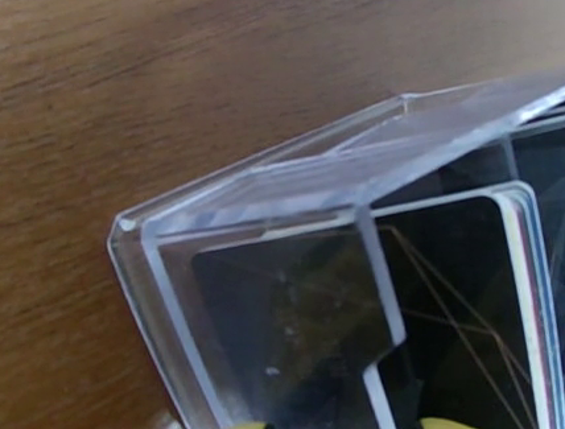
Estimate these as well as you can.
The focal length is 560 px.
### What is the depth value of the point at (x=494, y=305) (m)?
The depth is 0.083 m.

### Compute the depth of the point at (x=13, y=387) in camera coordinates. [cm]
8.4 cm from the camera.

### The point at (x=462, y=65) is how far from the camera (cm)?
Roughly 17.2 cm from the viewpoint.

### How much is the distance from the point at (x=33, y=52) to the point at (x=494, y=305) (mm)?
My estimate is 88 mm.

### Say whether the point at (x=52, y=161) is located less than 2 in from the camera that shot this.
nope

